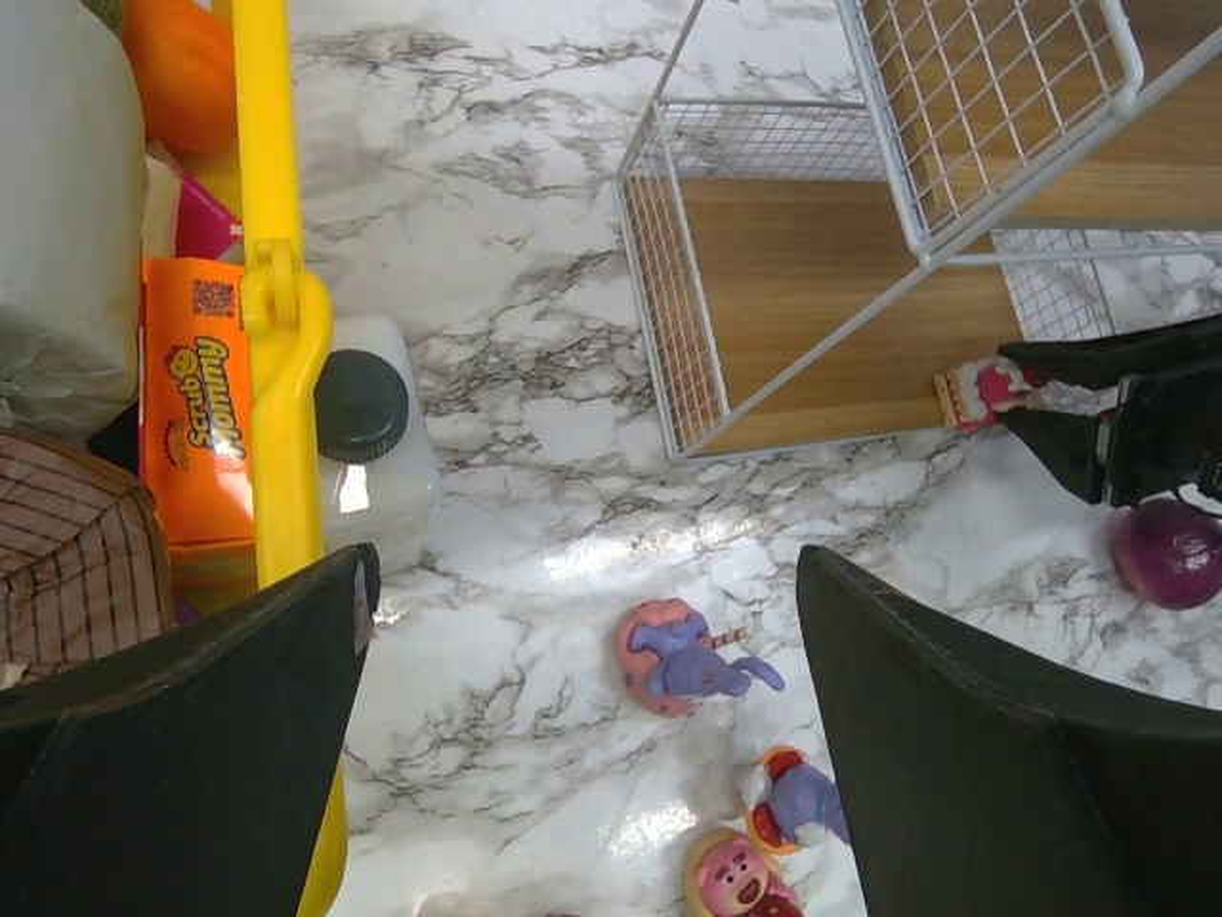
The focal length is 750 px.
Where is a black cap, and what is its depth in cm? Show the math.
Location: (363, 409)
Edge pixels: (361, 352), (361, 463)
Apparent size = 463 - 352 = 111 px
Physical size ≈ 3.6 cm
Distance from the camera = focal length × physical size / apparent size = 750 × 3.6 / 111 = 24.3 cm
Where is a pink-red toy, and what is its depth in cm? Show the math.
Location: (732, 879)
Edge pixels: (684, 873), (779, 873)
Apparent size = 779 - 684 = 95 px
Physical size ≈ 5.0 cm
Distance from the camera = focal length × physical size / apparent size = 750 × 5.0 / 95 = 39.5 cm
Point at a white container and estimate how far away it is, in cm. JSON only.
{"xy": [379, 501], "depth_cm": 25.2}
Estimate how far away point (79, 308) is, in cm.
19.7
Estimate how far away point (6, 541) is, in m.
0.166
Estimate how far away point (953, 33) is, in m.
0.226
